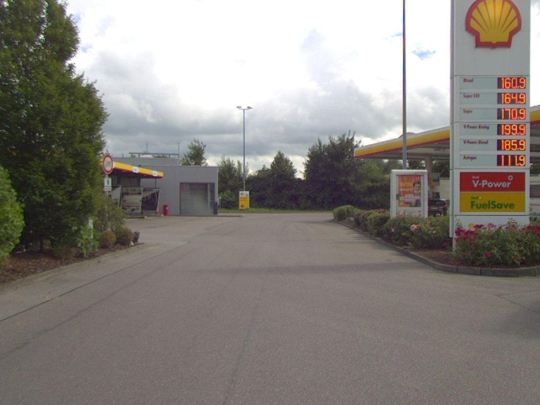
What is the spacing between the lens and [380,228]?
20.3 metres

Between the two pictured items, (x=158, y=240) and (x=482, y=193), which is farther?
(x=158, y=240)

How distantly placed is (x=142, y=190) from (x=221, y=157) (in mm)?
27549

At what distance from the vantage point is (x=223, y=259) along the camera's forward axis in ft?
40.6

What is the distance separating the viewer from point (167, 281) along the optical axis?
890 cm

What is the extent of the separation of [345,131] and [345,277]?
5608 centimetres

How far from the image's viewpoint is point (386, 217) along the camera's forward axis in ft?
67.2

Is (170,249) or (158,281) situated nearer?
(158,281)

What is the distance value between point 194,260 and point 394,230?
868cm

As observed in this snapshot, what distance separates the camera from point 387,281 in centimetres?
936

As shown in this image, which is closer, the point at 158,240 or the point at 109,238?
the point at 109,238

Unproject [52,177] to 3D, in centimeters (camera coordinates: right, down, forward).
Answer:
(-458, -50, 1036)

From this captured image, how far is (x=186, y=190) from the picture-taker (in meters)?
50.4

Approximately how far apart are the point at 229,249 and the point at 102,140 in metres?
5.34

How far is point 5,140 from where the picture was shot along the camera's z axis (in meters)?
9.90

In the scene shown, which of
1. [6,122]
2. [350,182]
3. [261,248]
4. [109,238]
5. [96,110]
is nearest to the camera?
[6,122]

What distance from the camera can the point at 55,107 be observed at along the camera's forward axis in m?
9.76

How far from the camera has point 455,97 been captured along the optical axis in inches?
532

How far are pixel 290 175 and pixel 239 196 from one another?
26.0 ft

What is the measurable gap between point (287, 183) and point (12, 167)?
5411 centimetres

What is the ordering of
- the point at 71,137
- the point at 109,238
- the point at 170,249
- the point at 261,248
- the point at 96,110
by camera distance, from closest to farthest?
the point at 71,137 < the point at 96,110 < the point at 109,238 < the point at 170,249 < the point at 261,248

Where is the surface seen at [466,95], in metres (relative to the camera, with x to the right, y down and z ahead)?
(5.27, -2.77, 13.27)

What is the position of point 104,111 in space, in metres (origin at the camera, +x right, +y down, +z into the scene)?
(-3.73, -1.98, 11.06)
